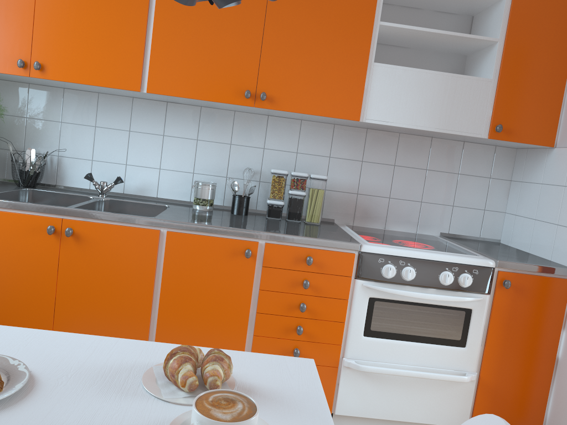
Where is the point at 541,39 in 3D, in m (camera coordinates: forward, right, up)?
(2.38, 1.32, 0.81)

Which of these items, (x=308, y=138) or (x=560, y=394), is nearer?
(x=560, y=394)

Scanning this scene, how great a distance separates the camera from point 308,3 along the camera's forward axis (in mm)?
2321

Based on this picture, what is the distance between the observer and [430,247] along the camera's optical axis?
91.1 inches

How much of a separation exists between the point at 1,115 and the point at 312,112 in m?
1.56

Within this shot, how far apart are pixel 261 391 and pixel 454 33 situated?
2.11 metres

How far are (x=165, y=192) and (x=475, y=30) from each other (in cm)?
191

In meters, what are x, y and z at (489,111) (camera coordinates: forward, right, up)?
(2.42, 1.09, 0.47)

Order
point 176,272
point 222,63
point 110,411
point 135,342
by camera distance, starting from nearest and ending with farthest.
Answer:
point 110,411 → point 135,342 → point 176,272 → point 222,63

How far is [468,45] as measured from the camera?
2.52m

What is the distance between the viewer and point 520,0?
236cm

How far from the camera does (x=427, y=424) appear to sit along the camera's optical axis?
2.28 metres

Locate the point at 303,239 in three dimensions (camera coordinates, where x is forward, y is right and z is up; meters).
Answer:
(2.13, 0.15, -0.14)

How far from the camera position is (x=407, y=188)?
9.19 feet

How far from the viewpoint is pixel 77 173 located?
2.72m

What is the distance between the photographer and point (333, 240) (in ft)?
7.01

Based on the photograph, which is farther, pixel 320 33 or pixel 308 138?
pixel 308 138

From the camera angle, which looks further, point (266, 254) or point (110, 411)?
point (266, 254)

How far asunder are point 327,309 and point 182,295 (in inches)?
25.1

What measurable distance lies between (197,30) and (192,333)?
1400 mm

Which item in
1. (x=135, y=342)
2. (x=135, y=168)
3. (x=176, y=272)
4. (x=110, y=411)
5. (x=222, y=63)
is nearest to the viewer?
(x=110, y=411)

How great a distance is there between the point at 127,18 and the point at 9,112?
0.91 metres

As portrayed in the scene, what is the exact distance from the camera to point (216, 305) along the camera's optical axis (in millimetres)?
2144
